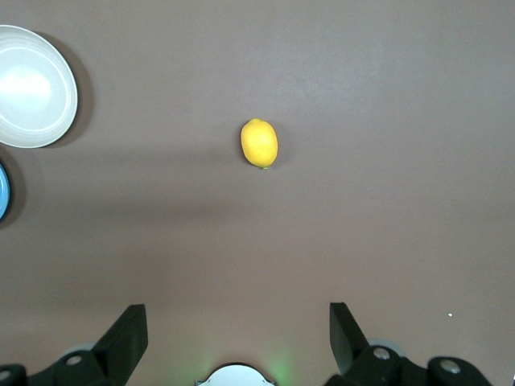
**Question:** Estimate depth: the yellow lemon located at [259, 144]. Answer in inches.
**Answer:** 20.8

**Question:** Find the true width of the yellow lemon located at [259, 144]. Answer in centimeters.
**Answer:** 6.5

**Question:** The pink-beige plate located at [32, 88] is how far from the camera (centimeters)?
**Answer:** 54.6

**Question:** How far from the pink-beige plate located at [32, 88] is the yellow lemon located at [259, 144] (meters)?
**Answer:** 0.416

